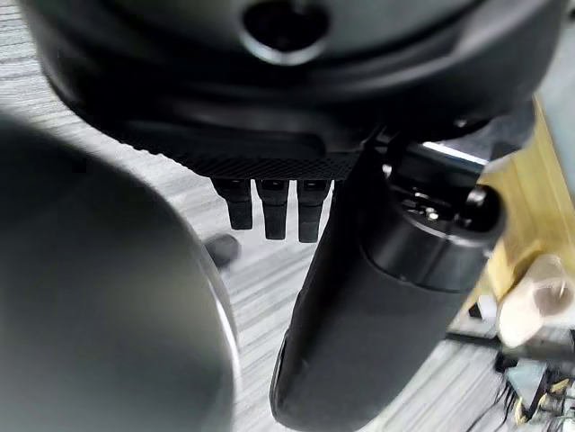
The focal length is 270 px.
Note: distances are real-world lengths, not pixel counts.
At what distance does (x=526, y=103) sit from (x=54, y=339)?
17.4 cm

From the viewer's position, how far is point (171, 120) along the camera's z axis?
0.182 feet

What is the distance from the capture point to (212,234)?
1.841 ft

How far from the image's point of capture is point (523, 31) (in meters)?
0.041

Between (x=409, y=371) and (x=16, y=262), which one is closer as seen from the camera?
(x=409, y=371)

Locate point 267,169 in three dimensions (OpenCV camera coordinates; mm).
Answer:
(-10, -17, 78)

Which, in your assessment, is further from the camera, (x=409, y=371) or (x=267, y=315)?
(x=267, y=315)

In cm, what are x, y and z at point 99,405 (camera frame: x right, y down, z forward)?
(-7.2, 6.3, 9.6)

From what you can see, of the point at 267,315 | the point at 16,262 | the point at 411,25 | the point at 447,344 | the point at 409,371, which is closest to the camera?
the point at 411,25

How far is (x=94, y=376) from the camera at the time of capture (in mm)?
152

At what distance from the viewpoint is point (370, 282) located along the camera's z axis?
5.7cm

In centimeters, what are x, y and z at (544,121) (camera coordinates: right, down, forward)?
(51.4, -22.4, 57.0)

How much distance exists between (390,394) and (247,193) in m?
0.095

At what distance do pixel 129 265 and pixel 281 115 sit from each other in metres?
0.118

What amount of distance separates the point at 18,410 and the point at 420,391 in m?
1.002

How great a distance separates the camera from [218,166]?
78 millimetres

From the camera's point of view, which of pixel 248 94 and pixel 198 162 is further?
pixel 198 162

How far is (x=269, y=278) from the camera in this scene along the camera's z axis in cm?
61.7

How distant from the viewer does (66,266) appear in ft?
0.395

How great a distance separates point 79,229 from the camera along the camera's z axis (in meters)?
0.128

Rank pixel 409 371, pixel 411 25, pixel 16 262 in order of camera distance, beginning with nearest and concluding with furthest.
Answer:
pixel 411 25
pixel 409 371
pixel 16 262

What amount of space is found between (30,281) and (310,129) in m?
0.136

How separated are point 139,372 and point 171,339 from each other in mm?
17
